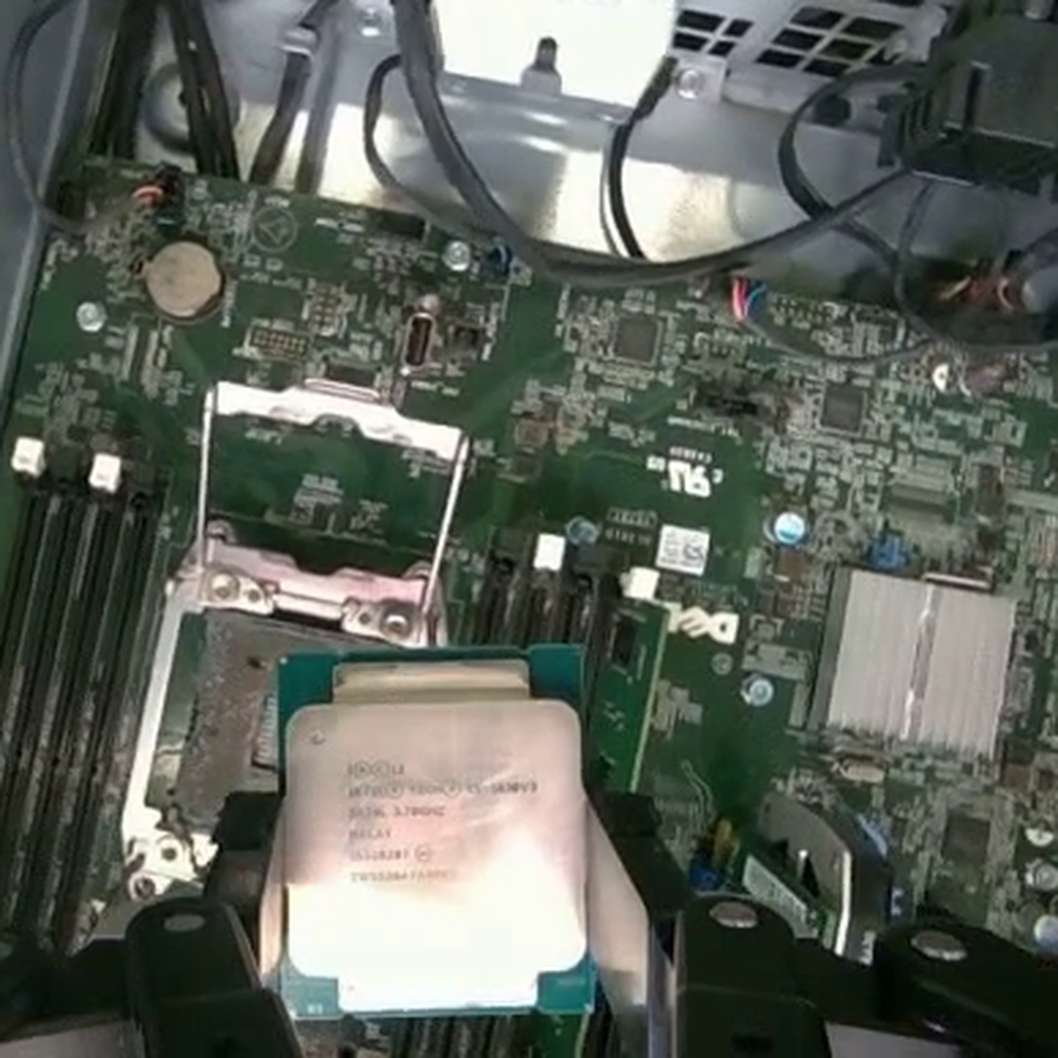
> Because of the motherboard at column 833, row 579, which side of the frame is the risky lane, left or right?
Right.
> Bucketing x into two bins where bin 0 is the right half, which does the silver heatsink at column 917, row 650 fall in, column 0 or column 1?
Column 0.
